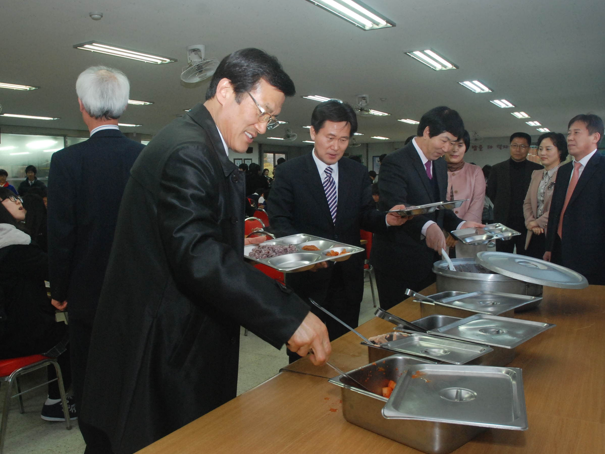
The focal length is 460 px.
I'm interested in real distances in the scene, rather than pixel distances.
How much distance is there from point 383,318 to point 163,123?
39.4 feet

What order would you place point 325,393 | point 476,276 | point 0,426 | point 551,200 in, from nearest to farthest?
point 325,393, point 476,276, point 0,426, point 551,200

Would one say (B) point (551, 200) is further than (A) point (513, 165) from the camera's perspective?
No

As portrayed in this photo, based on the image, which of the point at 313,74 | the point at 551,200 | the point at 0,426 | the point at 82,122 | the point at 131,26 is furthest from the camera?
the point at 82,122

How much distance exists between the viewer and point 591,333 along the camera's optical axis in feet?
4.63

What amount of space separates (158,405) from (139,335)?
177 millimetres

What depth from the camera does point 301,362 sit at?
3.95 feet

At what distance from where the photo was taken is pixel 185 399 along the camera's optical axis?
3.63 feet

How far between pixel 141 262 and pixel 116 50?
5.25 metres

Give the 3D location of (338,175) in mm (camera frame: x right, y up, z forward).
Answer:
(178, 253, 2251)

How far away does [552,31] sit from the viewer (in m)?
5.14

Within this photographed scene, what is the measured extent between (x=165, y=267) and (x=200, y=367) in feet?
0.86

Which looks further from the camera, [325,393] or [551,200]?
[551,200]

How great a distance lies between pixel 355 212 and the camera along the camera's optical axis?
2.27 meters

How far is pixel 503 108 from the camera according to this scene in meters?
10.5

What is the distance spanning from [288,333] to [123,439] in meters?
0.50

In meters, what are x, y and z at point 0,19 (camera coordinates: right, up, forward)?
(-2.91, 2.00, 4.42)

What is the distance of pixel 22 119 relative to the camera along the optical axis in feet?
35.3

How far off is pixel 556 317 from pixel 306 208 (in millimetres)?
1118

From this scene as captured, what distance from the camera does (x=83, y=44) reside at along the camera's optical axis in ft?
17.0

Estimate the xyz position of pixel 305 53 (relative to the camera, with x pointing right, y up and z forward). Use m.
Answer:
(0.04, 2.24, 5.93)

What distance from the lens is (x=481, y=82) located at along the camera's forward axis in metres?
7.65

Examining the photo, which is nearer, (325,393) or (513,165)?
(325,393)
